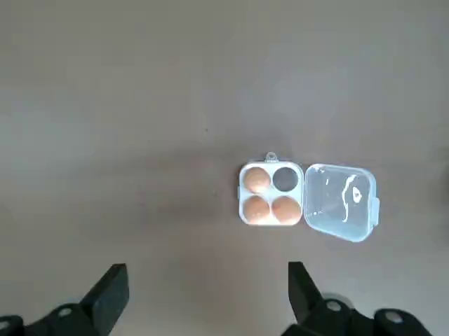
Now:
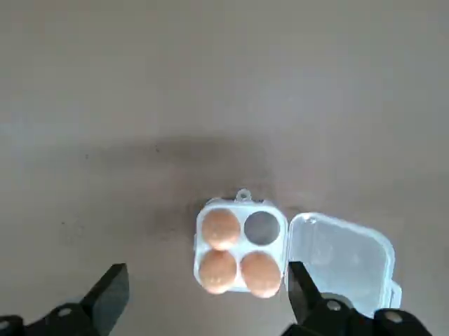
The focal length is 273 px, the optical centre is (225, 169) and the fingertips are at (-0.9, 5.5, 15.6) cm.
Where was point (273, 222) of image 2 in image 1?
[293, 174]
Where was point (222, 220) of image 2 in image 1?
[258, 174]
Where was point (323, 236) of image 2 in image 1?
[329, 179]
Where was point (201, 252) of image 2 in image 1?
[244, 198]
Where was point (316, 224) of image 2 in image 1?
[324, 172]
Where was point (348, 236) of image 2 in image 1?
[345, 176]
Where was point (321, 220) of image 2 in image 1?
[328, 169]
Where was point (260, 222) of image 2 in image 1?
[284, 175]
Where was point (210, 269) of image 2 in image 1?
[251, 208]
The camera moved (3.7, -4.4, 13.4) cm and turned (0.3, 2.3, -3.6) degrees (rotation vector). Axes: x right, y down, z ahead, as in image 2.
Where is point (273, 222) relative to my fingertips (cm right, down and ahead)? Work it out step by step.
In image 1: (293, 174)
Lens distortion: small
Without the rotation = (293, 174) rotated by (-0.3, -2.3, 3.6) degrees = (281, 179)
Disparity in y = 179 − 222 = -43 px
Pixels from centre = 179 − 169 = 10 px
Depth = (focal length × move down − pixels from centre × move ahead) / disparity = (273 × (-4.4) − 10 × 13.4) / (-43) = (-1201.2 − 134) / (-43) = -1335.2 / (-43) = 31.1 cm
Right of the camera = (x − centre x) × depth / focal length = (273 − 225) × 31.1 / 273 = 5.5 cm
Down from the camera = (y − centre y) × depth / focal length = (222 − 169) × 31.1 / 273 = 6.0 cm
From the fingertips = (right, down, depth) − fingertips = (5.5, 6.0, 31.1) − (-0.9, 5.5, 15.6) = (6.4, 0.5, 15.5) cm
If I closed now, would that point be between the fingertips? no
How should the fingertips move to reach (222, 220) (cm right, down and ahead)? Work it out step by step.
In image 1: (258, 174)
Lens distortion: small
Without the rotation = (258, 174) rotated by (-0.3, -2.3, 3.6) degrees = (247, 177)
Disparity in y = 177 − 220 = -43 px
Pixels from centre = 177 − 169 = 8 px
Depth = (focal length × move down − pixels from centre × move ahead) / disparity = (273 × (-4.4) − 8 × 13.4) / (-43) = (-1201.2 − 107.2) / (-43) = -1308.4 / (-43) = 30.4 cm
Right of the camera = (x − centre x) × depth / focal length = (222 − 225) × 30.4 / 273 = -0.3 cm
Down from the camera = (y − centre y) × depth / focal length = (220 − 169) × 30.4 / 273 = 5.7 cm
From the fingertips = (right, down, depth) − fingertips = (-0.3, 5.7, 30.4) − (-0.9, 5.5, 15.6) = (0.6, 0.2, 14.8) cm
If I closed now, would that point be between the fingertips? no
